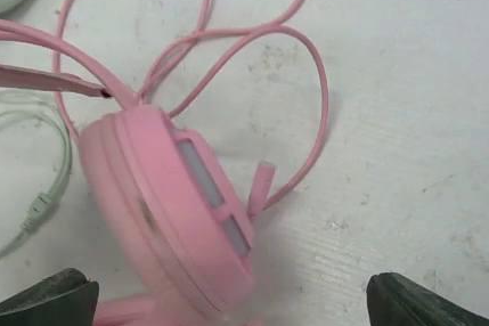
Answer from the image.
forward TCP travel left to the pink over-ear headset (cm) ... 4.4
left or right from the fingertips to the pink over-ear headset ... left
